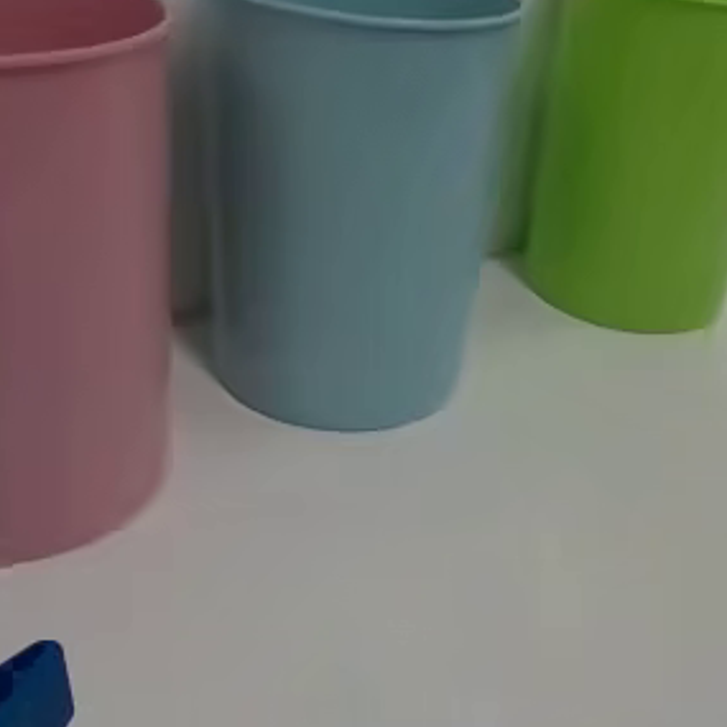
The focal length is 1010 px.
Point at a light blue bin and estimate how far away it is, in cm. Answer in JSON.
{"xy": [348, 146], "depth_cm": 46.7}
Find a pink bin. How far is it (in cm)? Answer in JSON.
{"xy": [8, 174], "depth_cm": 35.1}
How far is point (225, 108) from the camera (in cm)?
48.6
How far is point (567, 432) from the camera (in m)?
0.581
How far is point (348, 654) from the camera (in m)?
0.423
